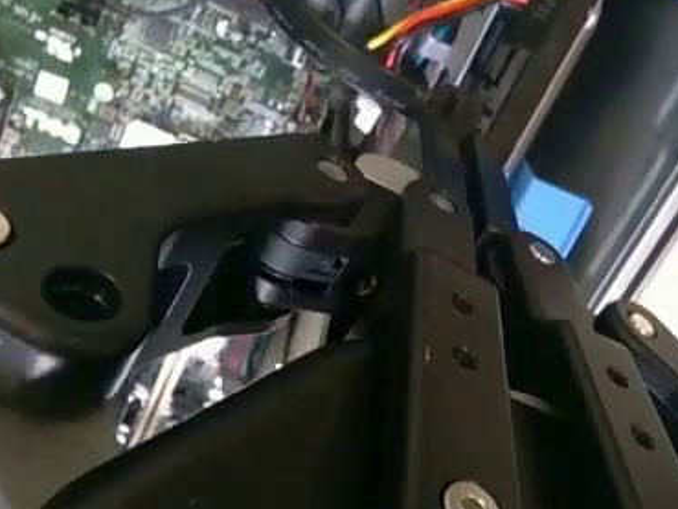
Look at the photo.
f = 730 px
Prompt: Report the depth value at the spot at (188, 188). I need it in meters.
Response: 0.094

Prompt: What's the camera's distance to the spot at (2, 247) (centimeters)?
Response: 7.4

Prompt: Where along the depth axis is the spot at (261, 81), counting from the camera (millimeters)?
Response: 342

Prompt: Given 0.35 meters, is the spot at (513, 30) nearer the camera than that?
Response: Yes.

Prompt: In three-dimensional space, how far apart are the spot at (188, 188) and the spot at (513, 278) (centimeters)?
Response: 5.2

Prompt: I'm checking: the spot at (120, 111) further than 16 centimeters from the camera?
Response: Yes.

